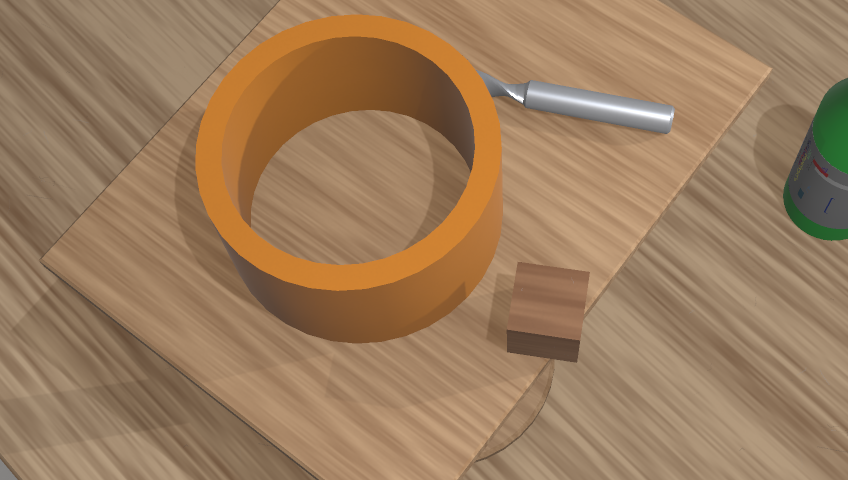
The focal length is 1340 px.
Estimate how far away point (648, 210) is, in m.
0.44
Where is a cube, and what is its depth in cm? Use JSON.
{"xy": [547, 311], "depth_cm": 40.4}
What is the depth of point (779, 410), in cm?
63.0
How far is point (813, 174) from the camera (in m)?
0.62
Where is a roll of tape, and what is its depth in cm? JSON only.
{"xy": [320, 89], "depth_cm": 44.1}
